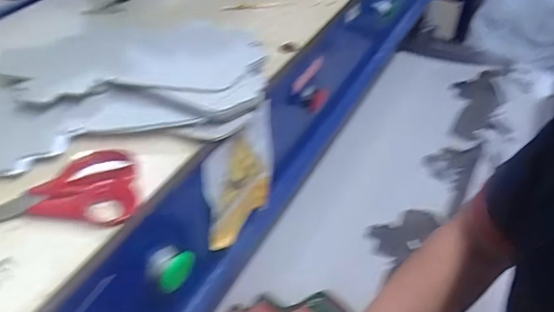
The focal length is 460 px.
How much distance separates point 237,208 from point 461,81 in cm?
76.9

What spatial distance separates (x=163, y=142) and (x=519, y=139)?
0.816 metres

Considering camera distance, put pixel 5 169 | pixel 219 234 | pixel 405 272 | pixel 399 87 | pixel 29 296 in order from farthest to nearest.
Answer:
pixel 399 87 > pixel 219 234 > pixel 405 272 > pixel 5 169 > pixel 29 296

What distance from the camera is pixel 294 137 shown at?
0.691 m

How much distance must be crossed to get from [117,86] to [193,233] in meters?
0.181

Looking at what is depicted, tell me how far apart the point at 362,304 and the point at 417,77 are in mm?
551

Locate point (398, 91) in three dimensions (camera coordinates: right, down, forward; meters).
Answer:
(0.277, -0.146, 1.042)

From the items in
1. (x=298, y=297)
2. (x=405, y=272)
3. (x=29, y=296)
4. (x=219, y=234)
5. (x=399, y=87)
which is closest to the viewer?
(x=29, y=296)

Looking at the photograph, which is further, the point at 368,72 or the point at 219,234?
the point at 368,72

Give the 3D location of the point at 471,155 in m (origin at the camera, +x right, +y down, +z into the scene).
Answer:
(0.394, -0.002, 0.926)

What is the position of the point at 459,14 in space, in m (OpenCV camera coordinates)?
(0.717, -0.556, 1.800)

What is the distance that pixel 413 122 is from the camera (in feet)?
3.311

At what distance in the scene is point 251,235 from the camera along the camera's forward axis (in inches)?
25.46

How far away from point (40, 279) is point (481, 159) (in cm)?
82.5

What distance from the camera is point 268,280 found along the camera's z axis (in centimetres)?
82.8

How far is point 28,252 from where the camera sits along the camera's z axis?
1.241 ft

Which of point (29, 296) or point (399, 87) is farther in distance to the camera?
point (399, 87)

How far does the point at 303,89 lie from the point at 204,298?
30.4cm

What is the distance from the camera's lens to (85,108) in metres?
0.488

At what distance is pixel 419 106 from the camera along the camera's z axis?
3.420 ft

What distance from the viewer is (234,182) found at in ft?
1.778

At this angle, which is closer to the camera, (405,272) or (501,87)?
(405,272)

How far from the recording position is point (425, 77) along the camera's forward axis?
1.096 meters
